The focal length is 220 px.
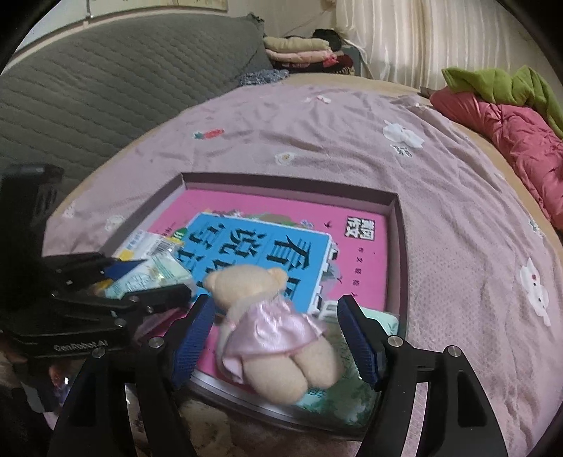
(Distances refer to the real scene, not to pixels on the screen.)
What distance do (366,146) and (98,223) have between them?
0.467 metres

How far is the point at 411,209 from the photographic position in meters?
0.220

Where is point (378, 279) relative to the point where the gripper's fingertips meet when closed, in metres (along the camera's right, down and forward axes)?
(0.085, -0.004, 0.041)

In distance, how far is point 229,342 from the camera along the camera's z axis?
10.2 cm

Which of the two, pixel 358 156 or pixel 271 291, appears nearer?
pixel 271 291

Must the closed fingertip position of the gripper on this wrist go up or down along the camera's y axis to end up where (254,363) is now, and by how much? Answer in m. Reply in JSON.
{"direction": "down", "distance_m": 0.022}

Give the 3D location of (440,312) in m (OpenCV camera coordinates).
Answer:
(0.138, 0.061, 0.139)

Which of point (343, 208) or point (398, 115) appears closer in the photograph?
point (343, 208)

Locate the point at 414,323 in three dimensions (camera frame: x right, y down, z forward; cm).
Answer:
(10.8, 6.6, 13.8)

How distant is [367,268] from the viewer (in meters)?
0.181

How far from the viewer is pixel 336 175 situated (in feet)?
0.913

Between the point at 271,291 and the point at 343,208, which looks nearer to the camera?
the point at 271,291

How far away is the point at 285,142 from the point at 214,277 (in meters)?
0.296

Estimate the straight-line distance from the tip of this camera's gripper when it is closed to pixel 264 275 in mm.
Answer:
23

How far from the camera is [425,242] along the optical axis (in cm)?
18.9

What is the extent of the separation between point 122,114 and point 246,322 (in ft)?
2.594

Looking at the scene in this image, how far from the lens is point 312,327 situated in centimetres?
10.5

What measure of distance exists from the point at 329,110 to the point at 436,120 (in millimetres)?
293

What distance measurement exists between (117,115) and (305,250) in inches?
29.65

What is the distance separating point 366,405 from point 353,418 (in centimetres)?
1.0

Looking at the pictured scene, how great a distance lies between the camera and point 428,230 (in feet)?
0.648

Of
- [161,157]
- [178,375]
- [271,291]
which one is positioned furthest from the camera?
[161,157]

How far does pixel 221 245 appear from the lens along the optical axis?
0.218 meters

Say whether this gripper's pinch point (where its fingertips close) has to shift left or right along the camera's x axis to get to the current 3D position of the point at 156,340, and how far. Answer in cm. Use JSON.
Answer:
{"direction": "left", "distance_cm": 5.1}

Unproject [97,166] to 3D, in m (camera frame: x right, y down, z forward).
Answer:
(-0.555, -0.230, 0.466)

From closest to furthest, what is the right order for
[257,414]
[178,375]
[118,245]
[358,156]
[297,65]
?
[178,375], [257,414], [118,245], [358,156], [297,65]

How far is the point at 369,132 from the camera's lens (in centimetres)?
36.9
